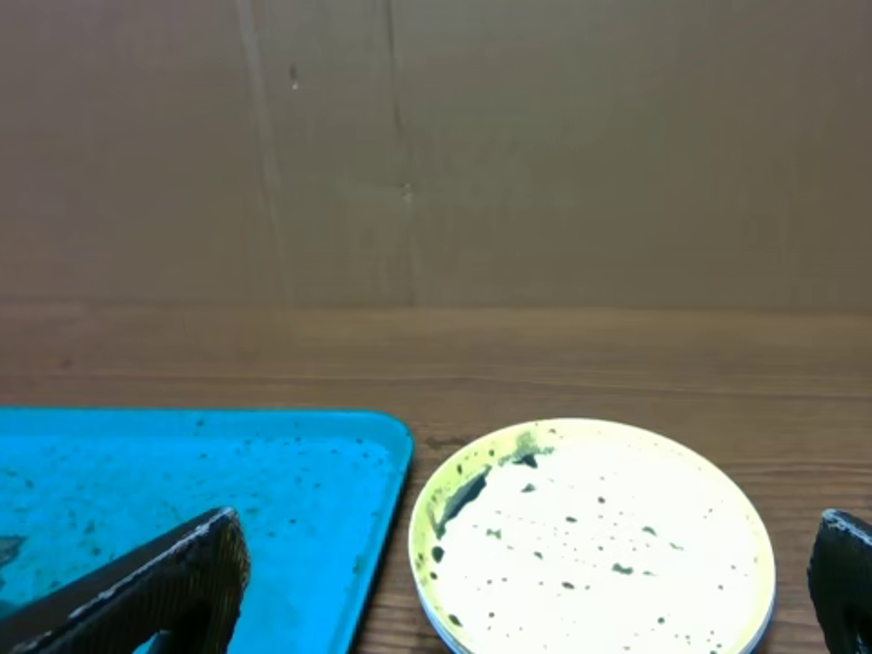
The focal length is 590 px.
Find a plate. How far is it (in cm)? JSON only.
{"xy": [596, 535], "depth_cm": 32.2}
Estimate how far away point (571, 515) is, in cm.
33.4
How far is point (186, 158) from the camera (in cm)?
59.5
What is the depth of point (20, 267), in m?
0.662
